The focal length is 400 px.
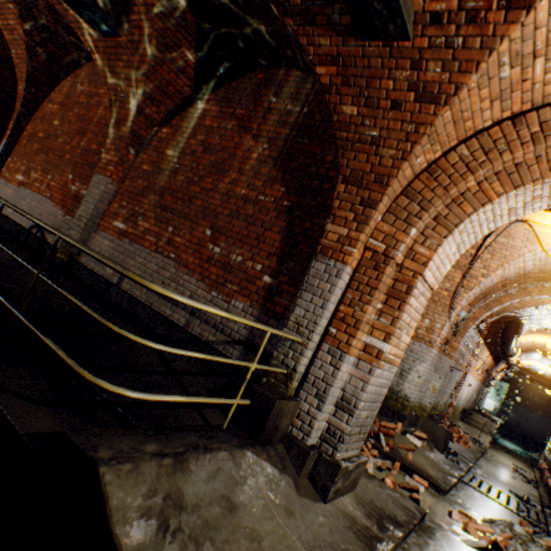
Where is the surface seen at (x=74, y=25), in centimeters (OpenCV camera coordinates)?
(-352, -440, 735)

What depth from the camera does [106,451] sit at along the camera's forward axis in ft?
8.40

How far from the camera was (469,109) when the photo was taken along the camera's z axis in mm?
3785

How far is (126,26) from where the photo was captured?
6.39 meters

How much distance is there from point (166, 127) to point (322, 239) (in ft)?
13.8

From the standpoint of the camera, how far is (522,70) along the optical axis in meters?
3.46

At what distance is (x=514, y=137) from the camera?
384 centimetres

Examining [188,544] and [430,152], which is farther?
[430,152]

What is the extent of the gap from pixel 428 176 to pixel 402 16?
1.50 meters

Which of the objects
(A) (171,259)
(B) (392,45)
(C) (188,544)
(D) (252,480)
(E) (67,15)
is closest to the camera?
(C) (188,544)

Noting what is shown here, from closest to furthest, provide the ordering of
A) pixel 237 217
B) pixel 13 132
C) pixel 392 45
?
pixel 392 45
pixel 237 217
pixel 13 132

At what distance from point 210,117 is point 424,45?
3.90 m

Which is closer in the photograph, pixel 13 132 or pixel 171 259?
pixel 171 259

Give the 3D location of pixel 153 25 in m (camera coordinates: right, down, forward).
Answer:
(-1.74, -3.61, 5.96)

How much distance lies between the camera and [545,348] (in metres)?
16.0

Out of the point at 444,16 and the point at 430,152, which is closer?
the point at 444,16

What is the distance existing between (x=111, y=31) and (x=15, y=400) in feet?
19.3

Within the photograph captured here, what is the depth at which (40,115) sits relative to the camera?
9.99 metres

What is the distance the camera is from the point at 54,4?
24.0ft

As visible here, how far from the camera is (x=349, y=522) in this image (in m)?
3.78

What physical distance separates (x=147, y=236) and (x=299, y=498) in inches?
180

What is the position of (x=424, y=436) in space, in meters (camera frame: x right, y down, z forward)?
(3.15, 3.40, 8.16)

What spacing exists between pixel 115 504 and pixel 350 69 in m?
4.32
